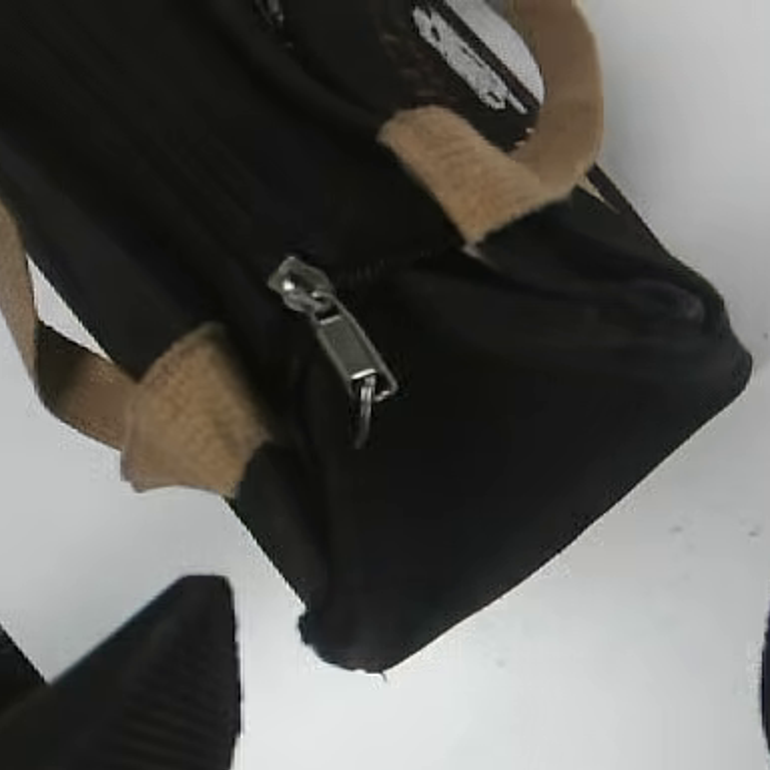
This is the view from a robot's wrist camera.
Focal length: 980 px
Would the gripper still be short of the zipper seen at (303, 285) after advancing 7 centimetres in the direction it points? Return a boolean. true
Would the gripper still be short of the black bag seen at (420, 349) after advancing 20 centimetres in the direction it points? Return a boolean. false
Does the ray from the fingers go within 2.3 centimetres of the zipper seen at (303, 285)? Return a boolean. false
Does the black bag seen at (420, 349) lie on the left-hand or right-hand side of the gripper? left
